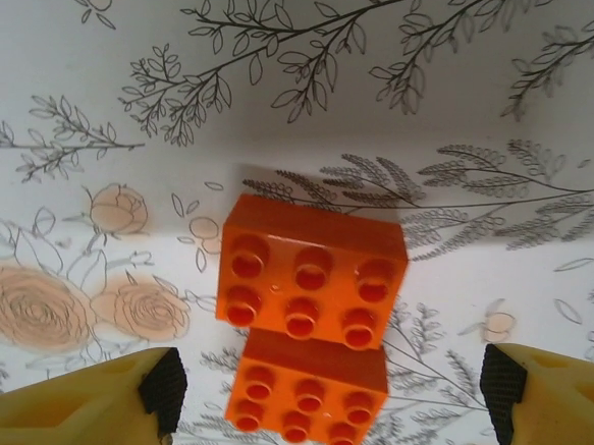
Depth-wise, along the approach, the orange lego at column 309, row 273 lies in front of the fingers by 16 mm.
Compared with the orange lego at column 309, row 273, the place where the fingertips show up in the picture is lower.
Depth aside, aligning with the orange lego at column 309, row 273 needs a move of 6 mm to the left and 15 mm up.
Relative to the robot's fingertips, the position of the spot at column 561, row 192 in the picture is higher.
